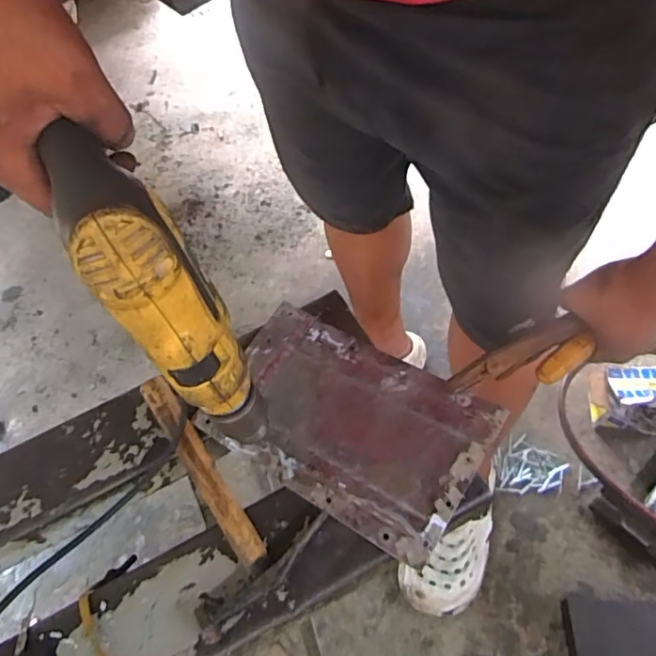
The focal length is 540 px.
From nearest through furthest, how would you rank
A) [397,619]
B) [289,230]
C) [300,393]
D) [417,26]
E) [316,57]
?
[417,26], [316,57], [300,393], [397,619], [289,230]

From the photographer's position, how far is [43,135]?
0.934ft

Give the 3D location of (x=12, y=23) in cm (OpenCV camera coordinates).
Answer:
(-15.0, -14.5, 25.7)

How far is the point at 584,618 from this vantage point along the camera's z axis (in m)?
0.825

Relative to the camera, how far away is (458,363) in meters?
0.701

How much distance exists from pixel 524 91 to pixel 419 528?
1.147 ft

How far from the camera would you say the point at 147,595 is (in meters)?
0.447

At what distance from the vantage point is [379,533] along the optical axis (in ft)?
1.483

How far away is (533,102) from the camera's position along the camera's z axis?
391 mm

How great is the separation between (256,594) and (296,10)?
1.547 feet

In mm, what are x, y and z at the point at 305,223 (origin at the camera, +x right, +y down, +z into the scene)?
(-53, -253, 1304)

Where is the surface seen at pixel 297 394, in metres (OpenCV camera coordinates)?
(-0.030, 0.065, 0.530)

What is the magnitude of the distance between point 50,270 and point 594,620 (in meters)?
1.332

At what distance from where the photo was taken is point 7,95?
0.868 feet

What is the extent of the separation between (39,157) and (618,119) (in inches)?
15.47

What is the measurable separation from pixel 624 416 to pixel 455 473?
614 mm

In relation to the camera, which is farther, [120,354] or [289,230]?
[289,230]

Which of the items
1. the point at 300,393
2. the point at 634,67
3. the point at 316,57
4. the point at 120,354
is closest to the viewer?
the point at 634,67

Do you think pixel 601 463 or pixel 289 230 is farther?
pixel 289 230

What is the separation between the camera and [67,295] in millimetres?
1246

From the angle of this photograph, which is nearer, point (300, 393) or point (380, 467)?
point (380, 467)

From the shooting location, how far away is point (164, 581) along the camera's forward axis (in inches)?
17.82

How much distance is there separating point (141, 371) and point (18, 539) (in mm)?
687
